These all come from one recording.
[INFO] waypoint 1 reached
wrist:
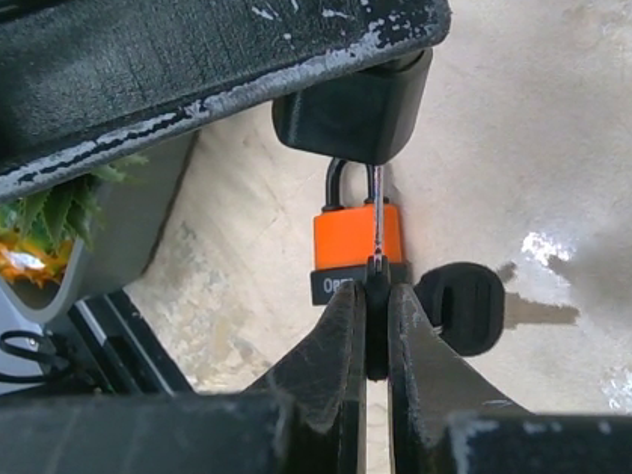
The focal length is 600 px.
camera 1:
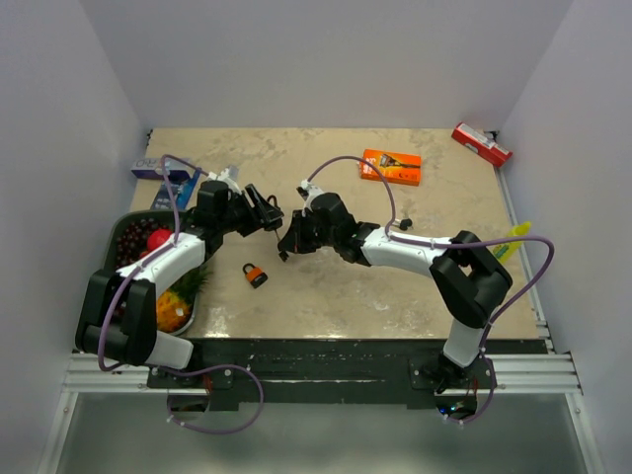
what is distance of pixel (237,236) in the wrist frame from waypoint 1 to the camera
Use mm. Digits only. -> 343
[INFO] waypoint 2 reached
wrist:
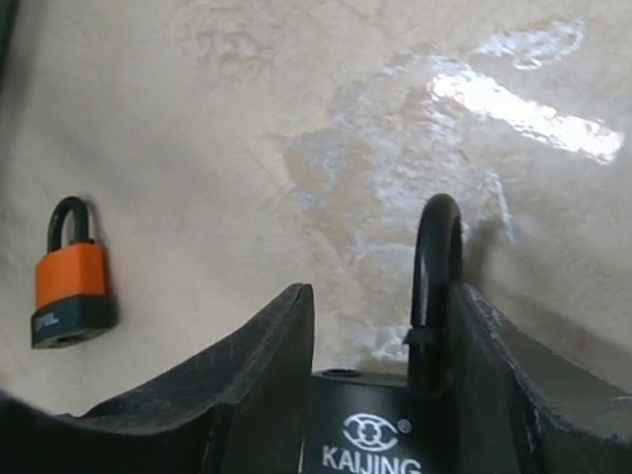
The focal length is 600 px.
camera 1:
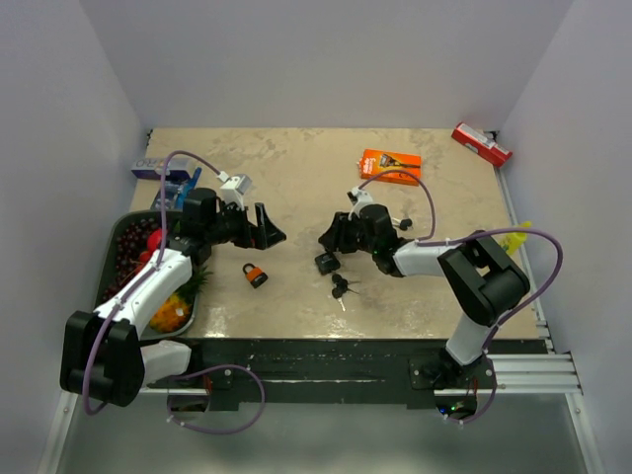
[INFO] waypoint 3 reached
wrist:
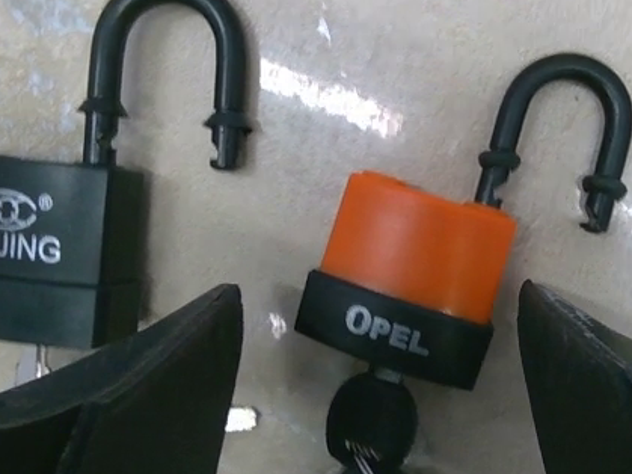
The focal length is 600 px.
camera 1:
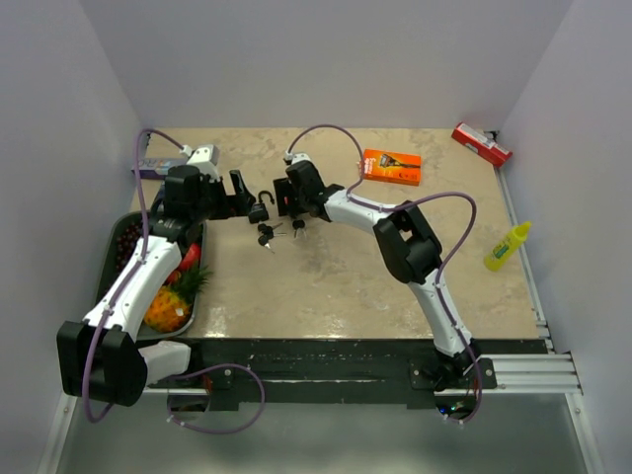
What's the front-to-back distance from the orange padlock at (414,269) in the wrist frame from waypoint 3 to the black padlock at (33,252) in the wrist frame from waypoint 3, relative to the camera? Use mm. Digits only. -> 26
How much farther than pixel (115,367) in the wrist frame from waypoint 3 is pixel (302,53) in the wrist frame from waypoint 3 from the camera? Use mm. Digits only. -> 67
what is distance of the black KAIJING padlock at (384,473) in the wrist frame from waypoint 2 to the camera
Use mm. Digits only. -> 164
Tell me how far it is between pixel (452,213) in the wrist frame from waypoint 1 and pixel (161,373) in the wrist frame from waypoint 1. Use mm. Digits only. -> 249
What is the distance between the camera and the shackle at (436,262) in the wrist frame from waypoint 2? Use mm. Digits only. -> 142
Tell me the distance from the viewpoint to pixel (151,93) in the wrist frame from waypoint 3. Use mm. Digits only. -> 175
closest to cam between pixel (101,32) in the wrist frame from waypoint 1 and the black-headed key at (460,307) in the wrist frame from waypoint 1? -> pixel (101,32) in the wrist frame from waypoint 1
